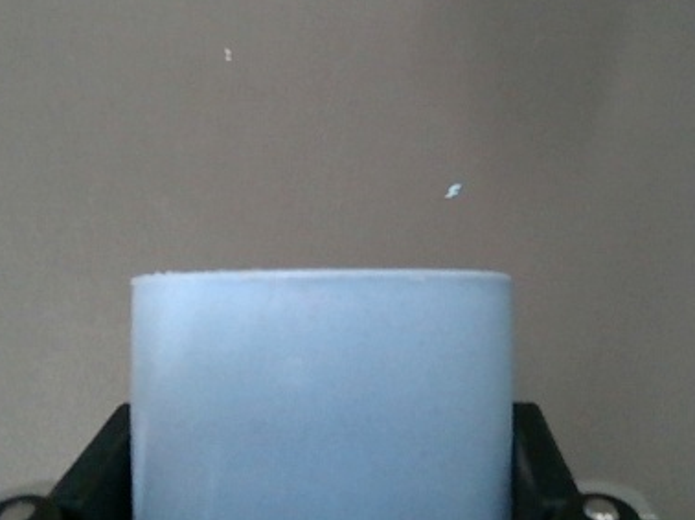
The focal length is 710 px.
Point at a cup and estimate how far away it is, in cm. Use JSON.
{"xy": [322, 414], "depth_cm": 11.3}
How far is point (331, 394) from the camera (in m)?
0.113
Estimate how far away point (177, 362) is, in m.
0.119
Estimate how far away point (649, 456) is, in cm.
44.1
